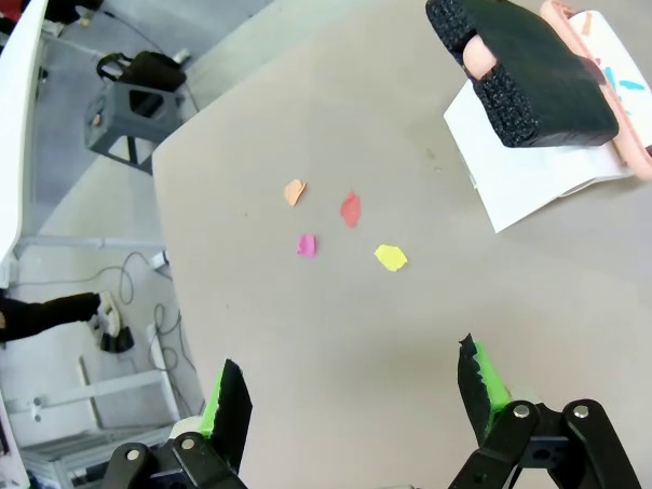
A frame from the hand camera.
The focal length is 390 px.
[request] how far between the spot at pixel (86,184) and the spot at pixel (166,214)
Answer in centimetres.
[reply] Straight line: 217.6 cm.
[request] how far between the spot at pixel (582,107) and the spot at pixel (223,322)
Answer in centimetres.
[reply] Straight line: 36.4 cm.
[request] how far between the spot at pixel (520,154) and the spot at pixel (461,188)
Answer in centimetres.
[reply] Straight line: 7.1 cm.
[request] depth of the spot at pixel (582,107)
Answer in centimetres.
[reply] 13.8 cm, roughly.
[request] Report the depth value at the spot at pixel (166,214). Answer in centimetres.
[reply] Maybe 44.7 cm.
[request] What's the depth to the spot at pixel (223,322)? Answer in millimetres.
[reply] The camera is 392 mm from the spot at pixel (223,322).
